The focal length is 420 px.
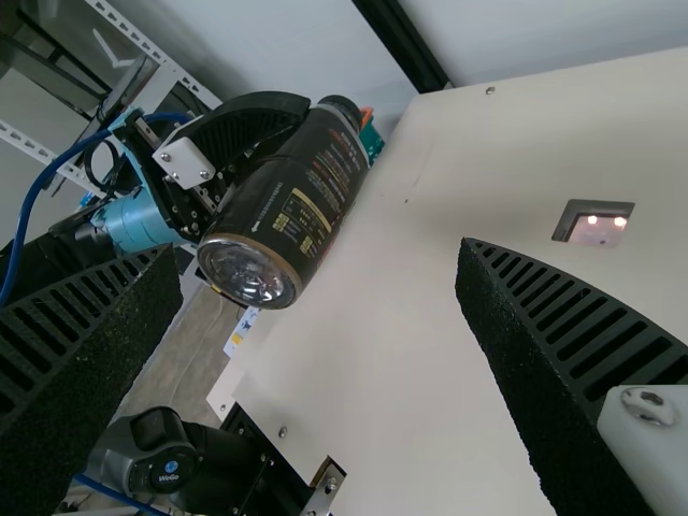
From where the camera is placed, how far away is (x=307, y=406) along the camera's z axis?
0.54 metres

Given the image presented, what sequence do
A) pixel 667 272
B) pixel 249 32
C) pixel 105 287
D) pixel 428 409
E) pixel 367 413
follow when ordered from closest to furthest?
pixel 105 287
pixel 667 272
pixel 428 409
pixel 367 413
pixel 249 32

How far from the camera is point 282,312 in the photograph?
68.7 centimetres

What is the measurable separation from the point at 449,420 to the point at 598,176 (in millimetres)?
289

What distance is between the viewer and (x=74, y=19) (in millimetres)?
1189

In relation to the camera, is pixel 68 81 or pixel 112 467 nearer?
pixel 112 467

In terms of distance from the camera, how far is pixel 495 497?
1.124 ft

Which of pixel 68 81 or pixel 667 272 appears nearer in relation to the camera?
pixel 667 272

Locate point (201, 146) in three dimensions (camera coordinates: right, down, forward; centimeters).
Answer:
(-9.8, -7.6, 28.9)

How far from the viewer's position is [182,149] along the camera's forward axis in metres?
0.28

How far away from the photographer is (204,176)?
0.958 ft

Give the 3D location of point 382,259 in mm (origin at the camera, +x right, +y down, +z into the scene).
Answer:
(52, 2, 589)

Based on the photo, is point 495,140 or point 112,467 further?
point 495,140

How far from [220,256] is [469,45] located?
1.970ft

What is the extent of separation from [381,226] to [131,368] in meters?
0.55

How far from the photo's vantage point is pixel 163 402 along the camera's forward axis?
2.34 meters

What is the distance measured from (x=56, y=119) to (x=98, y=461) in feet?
6.43

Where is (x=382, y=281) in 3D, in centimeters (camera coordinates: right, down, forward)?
(5.0, 3.1, 56.7)

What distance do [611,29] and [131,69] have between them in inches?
42.24

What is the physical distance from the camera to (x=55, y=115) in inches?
74.13

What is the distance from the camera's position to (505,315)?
9.0 cm

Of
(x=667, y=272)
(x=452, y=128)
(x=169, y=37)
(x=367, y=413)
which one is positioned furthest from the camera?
(x=169, y=37)

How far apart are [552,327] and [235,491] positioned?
0.56m
